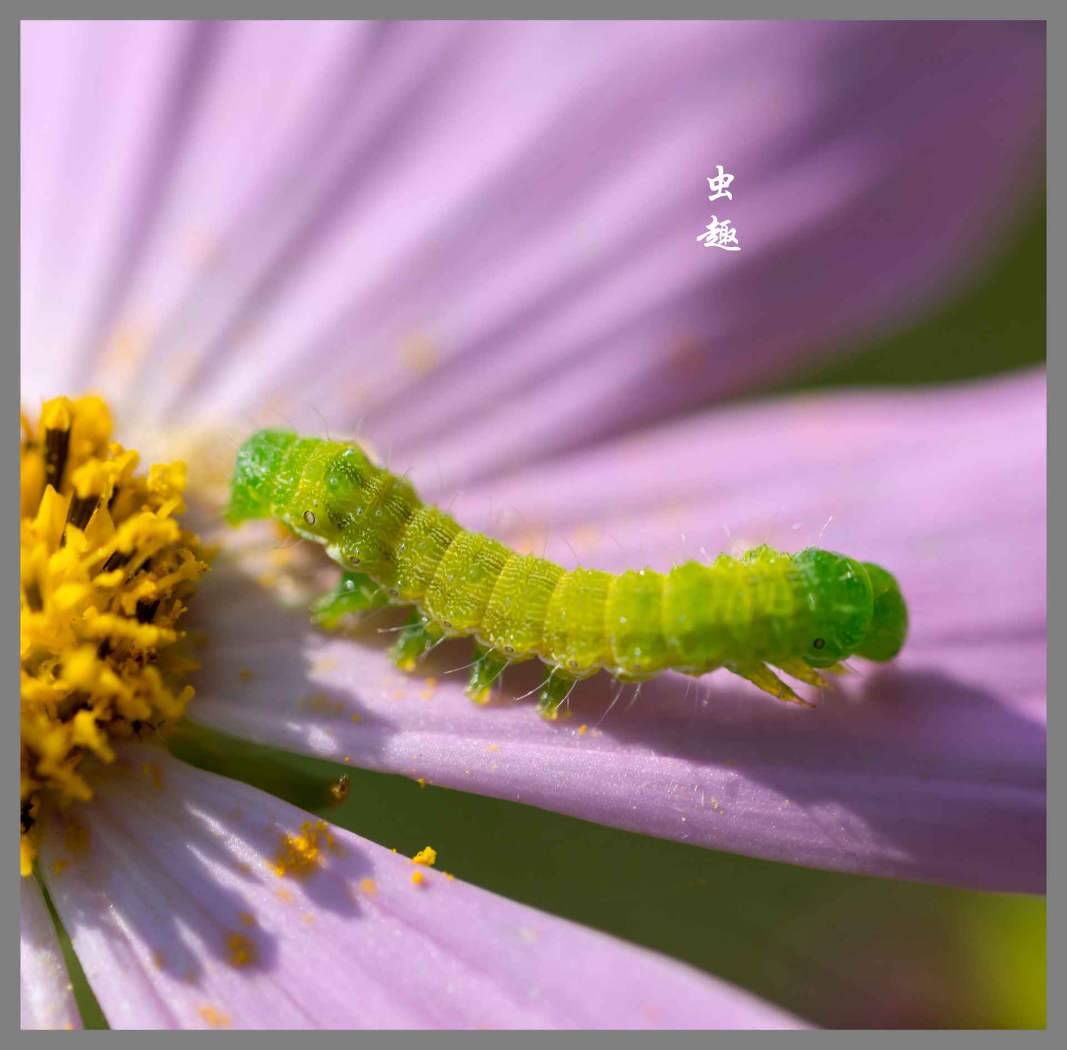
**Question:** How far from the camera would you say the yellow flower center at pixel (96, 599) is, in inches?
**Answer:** Maybe 1.5 inches.

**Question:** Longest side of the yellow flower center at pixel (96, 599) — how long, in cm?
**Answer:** It's 1.1 centimeters long.

